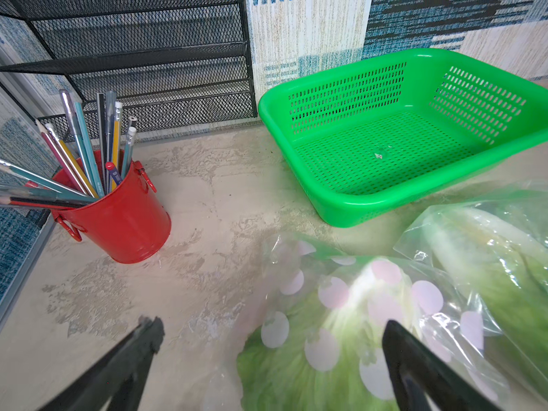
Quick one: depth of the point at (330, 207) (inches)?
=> 9.0 inches or so.
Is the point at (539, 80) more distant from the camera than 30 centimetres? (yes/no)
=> Yes
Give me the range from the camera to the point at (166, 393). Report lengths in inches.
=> Its depth is about 8.9 inches.
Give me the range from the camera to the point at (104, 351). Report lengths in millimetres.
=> Somewhere near 251 millimetres.
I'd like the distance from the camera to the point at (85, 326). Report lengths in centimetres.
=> About 26.8 centimetres from the camera.
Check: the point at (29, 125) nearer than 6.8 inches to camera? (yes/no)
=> No
